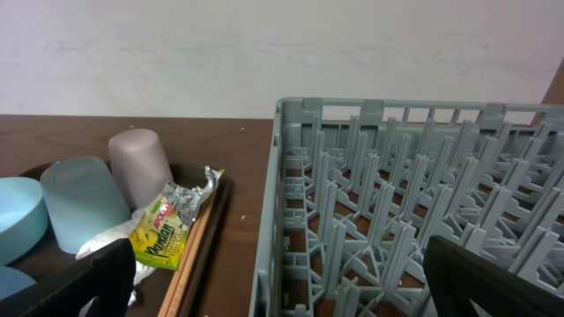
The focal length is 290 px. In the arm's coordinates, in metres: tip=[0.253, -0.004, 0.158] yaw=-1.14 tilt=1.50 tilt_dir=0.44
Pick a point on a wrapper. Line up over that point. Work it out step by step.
Wrapper: pixel (163, 233)
Spot straight below the gripper: below the picture
Gap right in the picture ≈ -0.125 m
Gap up in the picture ≈ 0.157 m
Picture right, in the arm's axes = (cos(yaw), sin(yaw)) = (cos(-1.14), sin(-1.14)) = (0.418, -0.909)
Picture up, in the arm's axes = (-sin(yaw), cos(yaw)) = (0.909, 0.418)
Move = gap right × picture right + gap up × picture up = -0.125 × (0.418, -0.909) + 0.157 × (0.909, 0.418) = (0.090, 0.179) m
New position = tip + move = (0.253, -0.004) + (0.090, 0.179) = (0.343, 0.175) m
Distance to move = √(0.090² + 0.179²) = 0.200 m
Lined up already (within 0.02 m)? 0.200 ≥ 0.02, so no
